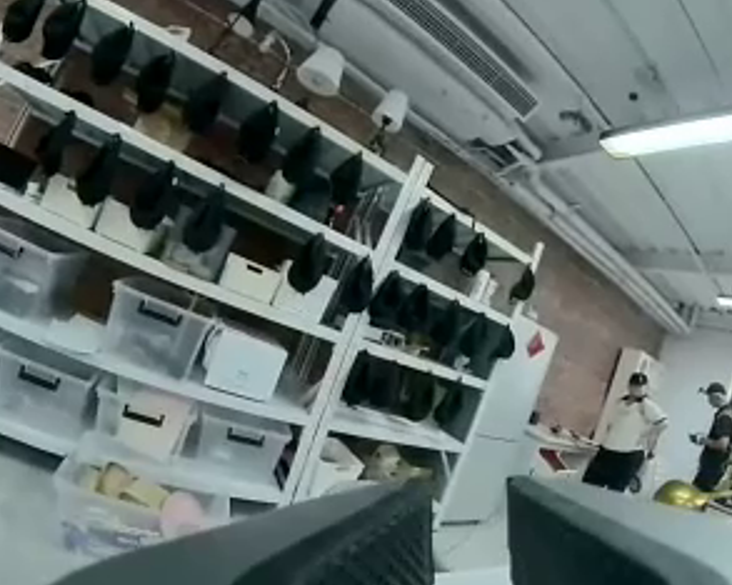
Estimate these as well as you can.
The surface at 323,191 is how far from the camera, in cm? 197
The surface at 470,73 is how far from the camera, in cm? 210
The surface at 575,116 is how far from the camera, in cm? 185
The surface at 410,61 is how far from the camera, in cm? 223
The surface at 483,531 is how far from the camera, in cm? 261
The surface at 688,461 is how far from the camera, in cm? 401
